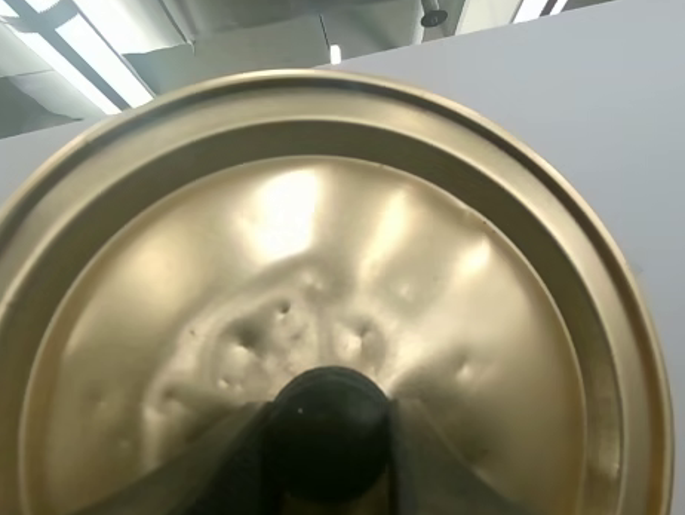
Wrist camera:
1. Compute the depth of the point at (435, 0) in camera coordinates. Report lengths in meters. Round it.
2.7
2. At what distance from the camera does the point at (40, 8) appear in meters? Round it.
2.2
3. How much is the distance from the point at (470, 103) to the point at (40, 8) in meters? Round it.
2.2
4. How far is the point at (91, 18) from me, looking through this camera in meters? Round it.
2.5
